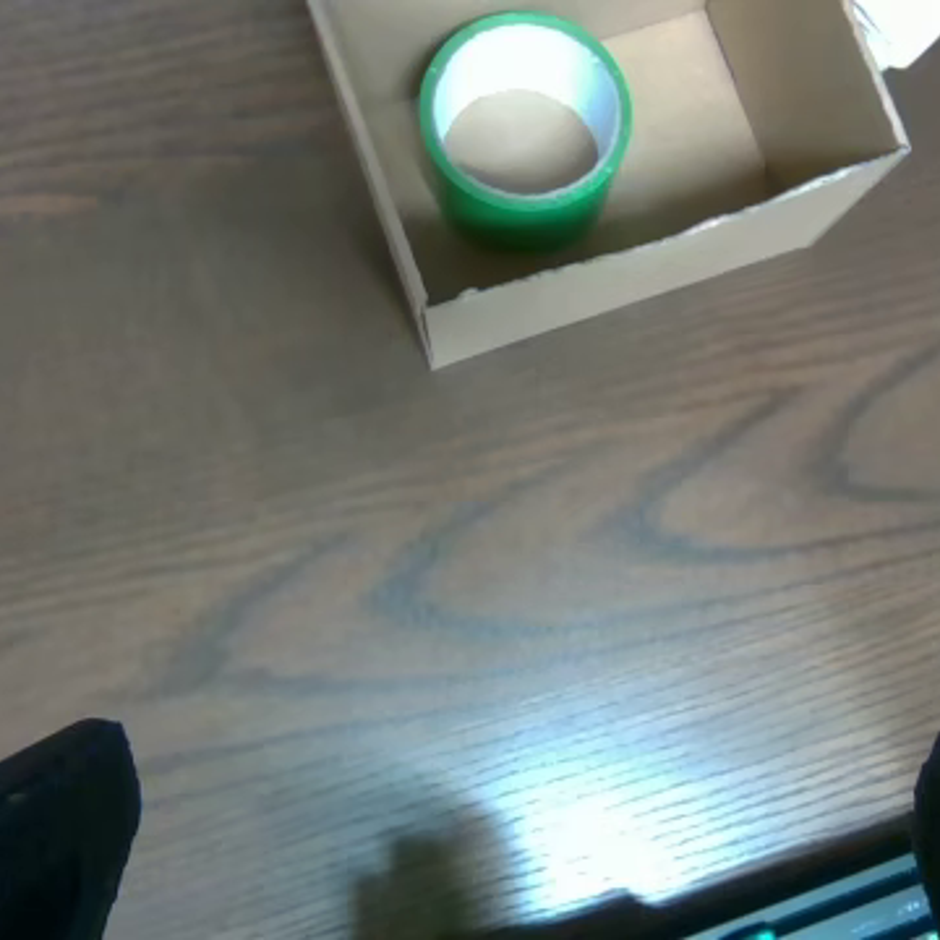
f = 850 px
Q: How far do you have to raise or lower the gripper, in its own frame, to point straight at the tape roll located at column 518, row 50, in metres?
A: 0.08 metres up
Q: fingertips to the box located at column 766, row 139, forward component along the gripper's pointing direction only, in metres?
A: about 0.36 metres
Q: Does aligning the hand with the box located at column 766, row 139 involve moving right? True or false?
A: true
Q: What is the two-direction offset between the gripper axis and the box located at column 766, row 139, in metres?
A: 0.12 metres right, 0.04 metres up
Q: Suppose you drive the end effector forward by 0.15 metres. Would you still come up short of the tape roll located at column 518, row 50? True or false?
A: true
